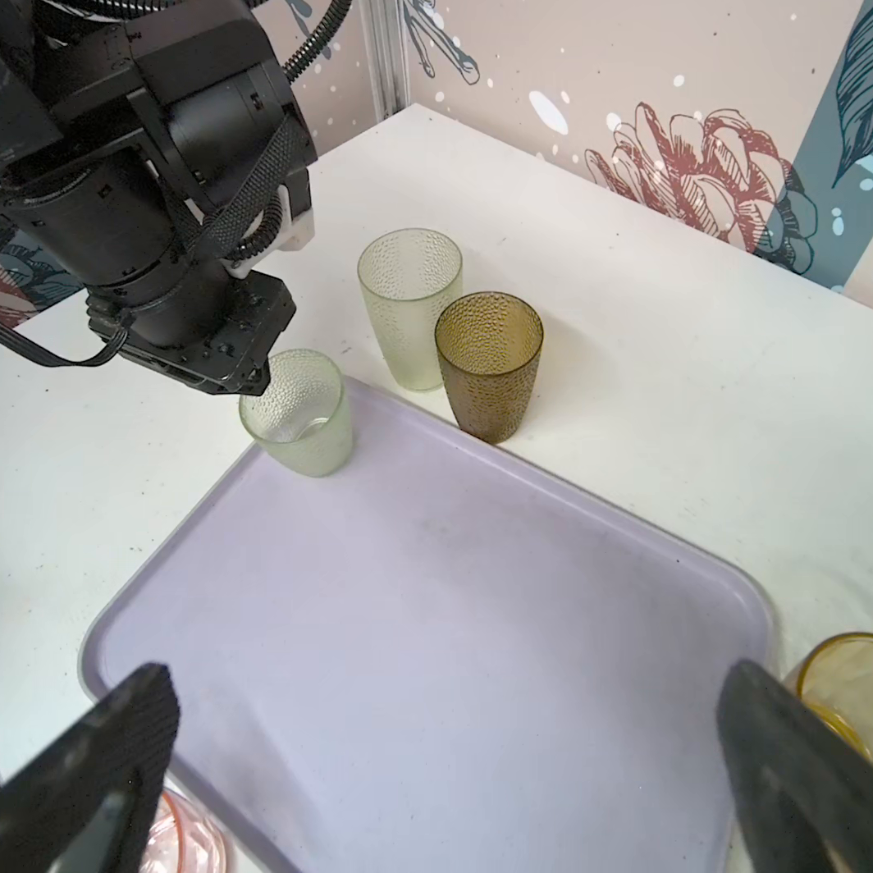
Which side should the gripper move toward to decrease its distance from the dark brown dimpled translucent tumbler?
right

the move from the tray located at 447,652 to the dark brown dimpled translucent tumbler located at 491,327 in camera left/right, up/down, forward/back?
right 3.4 centimetres / up 20.0 centimetres / forward 7.9 centimetres

